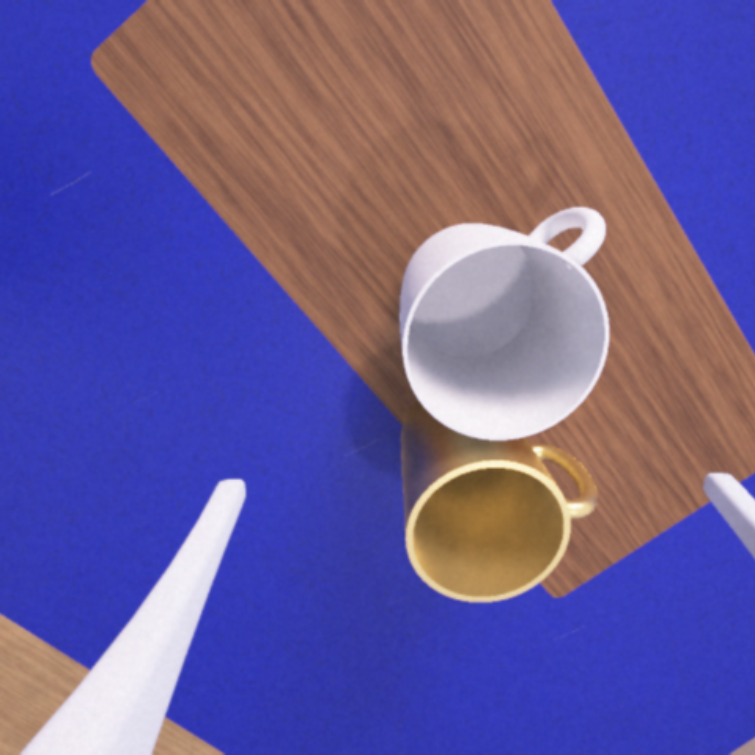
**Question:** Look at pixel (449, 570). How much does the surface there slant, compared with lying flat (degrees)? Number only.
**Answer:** 89

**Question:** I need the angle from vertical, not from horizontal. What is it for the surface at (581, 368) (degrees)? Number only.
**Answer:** 1

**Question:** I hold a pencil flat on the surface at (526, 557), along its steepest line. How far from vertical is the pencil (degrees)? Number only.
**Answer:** 1

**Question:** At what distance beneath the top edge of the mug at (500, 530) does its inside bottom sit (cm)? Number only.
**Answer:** 10.9

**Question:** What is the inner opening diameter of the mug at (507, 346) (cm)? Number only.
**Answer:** 9.2

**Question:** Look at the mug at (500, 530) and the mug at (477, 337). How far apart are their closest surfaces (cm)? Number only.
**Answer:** 0.9

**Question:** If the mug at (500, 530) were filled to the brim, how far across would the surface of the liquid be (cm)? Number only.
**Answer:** 7.7

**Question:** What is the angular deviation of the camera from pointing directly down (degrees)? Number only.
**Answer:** 21

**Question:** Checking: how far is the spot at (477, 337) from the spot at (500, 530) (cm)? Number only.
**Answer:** 11.9

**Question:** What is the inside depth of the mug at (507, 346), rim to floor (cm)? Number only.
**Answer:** 10.4

